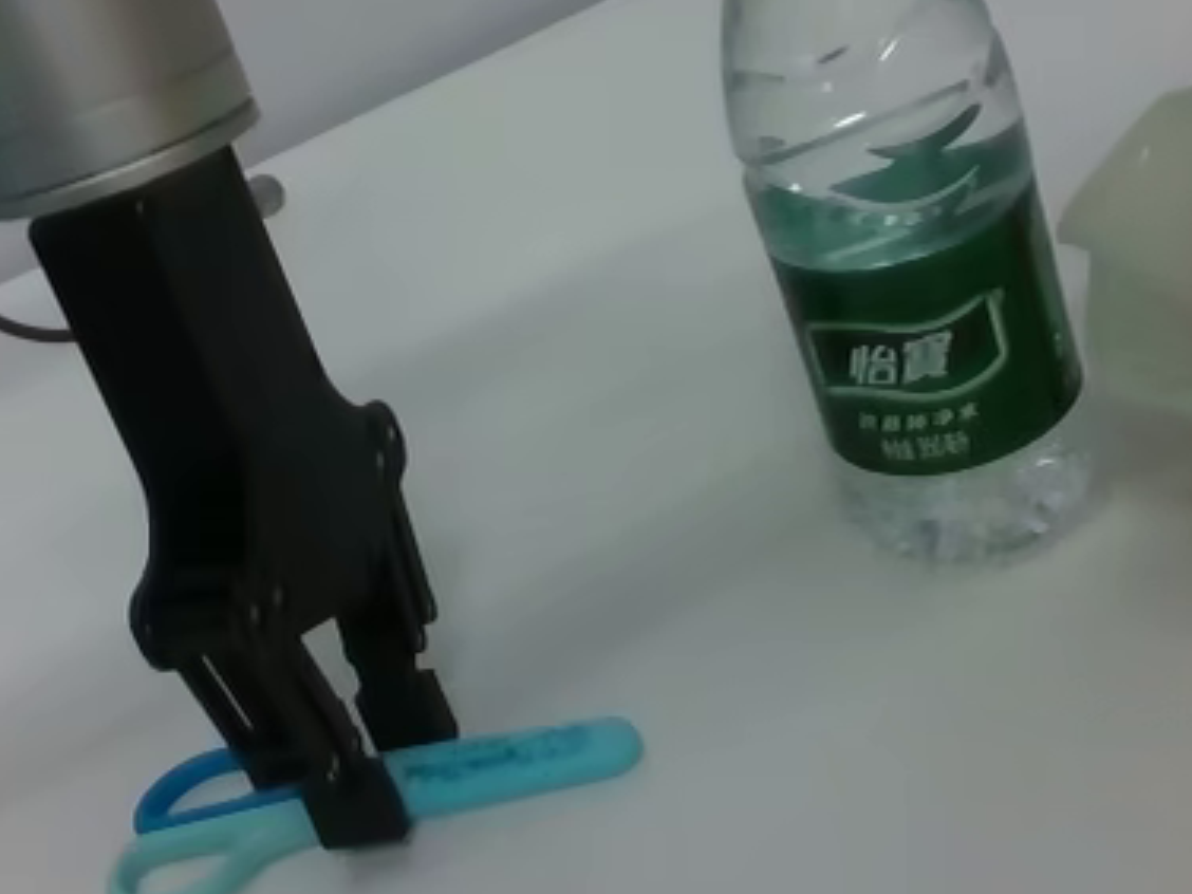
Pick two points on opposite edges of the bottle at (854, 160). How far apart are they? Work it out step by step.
Physical size: about 5.6 cm
Opposite edges: (750, 190), (1021, 113)
Size in pixels = sqrt((1021 - 750)^2 + (190 - 113)^2) = 282 px
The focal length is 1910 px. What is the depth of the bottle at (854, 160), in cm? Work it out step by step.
Distance from the camera = focal length * physical size / size in pixels = 1910 * 5.6 / 282 = 37.9 cm
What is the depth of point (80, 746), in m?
0.489
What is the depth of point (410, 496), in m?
0.538
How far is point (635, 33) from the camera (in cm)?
79.4
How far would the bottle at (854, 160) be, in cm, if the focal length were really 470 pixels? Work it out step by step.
Distance from the camera = focal length * physical size / size in pixels = 470 * 5.6 / 282 = 9.3 cm
